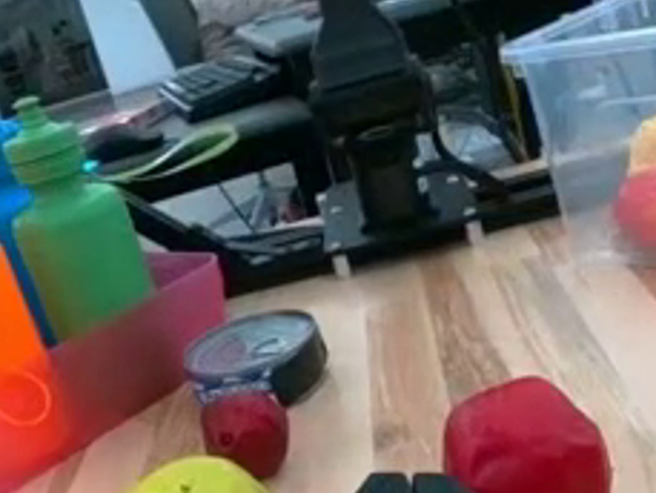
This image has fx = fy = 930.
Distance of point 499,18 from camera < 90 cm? No
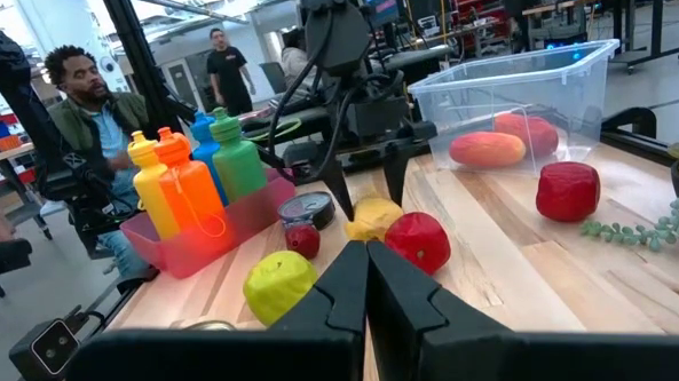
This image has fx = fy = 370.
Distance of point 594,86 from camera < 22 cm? No
